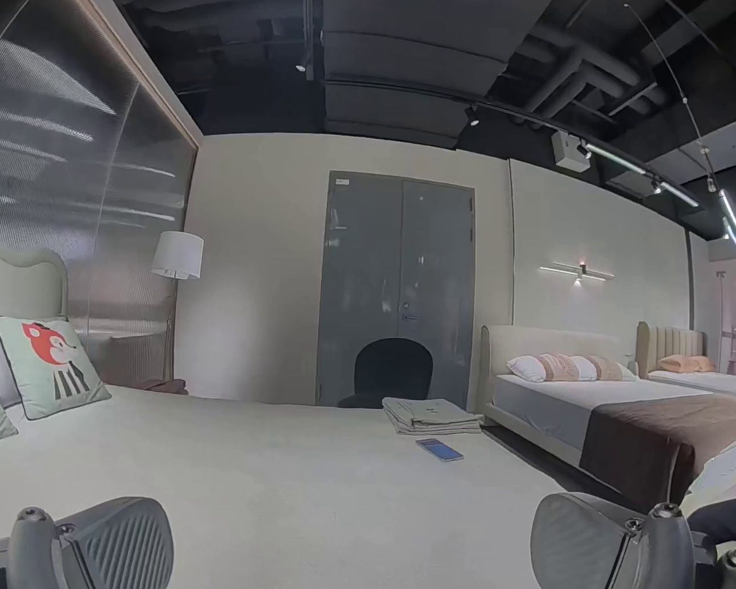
From the lens, pixel (x=99, y=296) is about 5.3 feet away.
The camera sees pixel (x=374, y=100) at a depth of 8.4 feet.
The Euclidean distance from pixel (x=99, y=296) to pixel (x=425, y=386) measures 7.0 feet.
The camera sees pixel (x=425, y=386) at a depth of 6.2 feet.
